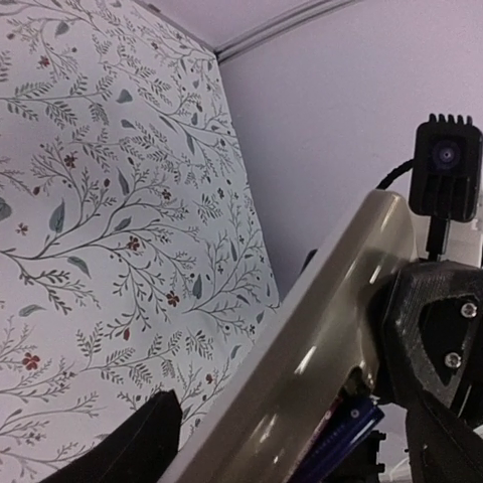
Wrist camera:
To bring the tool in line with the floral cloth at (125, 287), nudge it left.
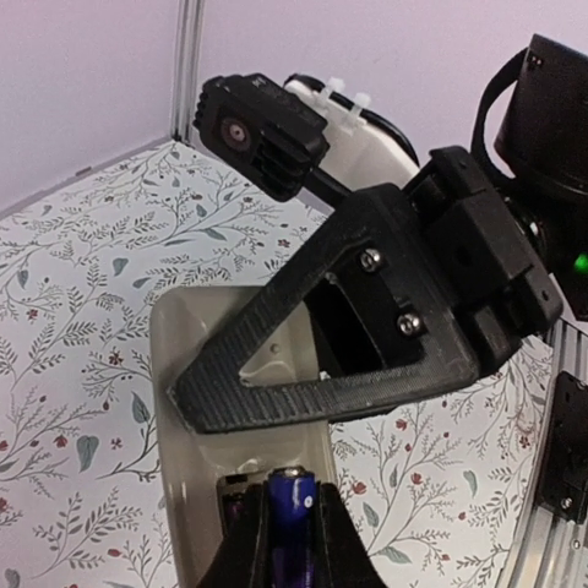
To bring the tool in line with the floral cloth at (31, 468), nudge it left.
